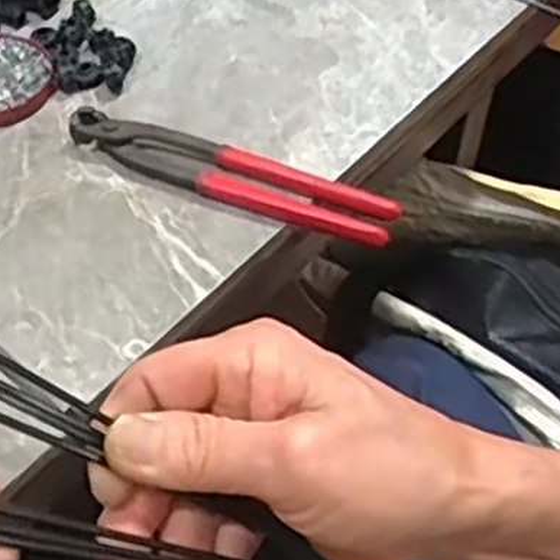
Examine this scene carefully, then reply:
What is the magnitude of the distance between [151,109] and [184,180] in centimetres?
7.9

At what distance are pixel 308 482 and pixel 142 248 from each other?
0.260 m

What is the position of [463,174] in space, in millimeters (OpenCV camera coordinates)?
(143, -83, 725)

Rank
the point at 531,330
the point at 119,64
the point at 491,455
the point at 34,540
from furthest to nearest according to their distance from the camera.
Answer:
the point at 531,330 → the point at 119,64 → the point at 491,455 → the point at 34,540

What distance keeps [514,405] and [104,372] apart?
31.8cm

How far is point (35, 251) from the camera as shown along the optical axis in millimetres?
507

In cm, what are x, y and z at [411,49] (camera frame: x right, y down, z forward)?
(9.0, -15.7, 62.2)

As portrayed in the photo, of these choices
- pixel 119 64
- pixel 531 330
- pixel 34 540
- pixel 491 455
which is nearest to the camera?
pixel 34 540

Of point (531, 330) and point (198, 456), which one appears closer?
point (198, 456)

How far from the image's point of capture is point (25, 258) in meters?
0.503

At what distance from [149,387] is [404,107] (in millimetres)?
344

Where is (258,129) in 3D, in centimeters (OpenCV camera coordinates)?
(-1.4, -9.4, 57.0)

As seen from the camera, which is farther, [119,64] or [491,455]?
[119,64]

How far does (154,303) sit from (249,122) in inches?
5.81

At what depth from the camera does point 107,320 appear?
481mm

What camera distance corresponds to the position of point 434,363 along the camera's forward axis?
0.672m

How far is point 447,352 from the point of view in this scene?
691 mm

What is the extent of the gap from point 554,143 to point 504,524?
0.612 meters

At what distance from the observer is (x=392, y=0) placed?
0.656 metres

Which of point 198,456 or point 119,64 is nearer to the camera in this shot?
point 198,456

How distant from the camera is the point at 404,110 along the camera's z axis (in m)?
0.585

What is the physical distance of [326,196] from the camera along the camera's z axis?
531 millimetres

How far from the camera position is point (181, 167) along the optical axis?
53.9cm
